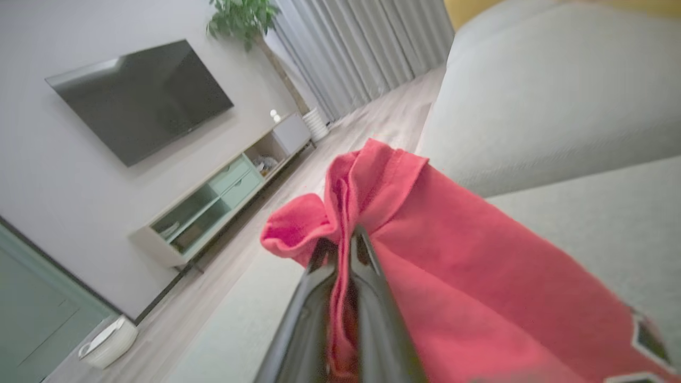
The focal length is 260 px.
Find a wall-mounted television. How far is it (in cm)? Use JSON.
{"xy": [140, 96], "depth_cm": 199.1}
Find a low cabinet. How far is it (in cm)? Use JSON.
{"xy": [223, 197], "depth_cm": 211.4}
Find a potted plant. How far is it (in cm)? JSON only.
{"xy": [242, 16], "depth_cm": 273.9}
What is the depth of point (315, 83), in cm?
376.1
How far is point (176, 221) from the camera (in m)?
1.926
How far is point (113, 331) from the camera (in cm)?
153.9
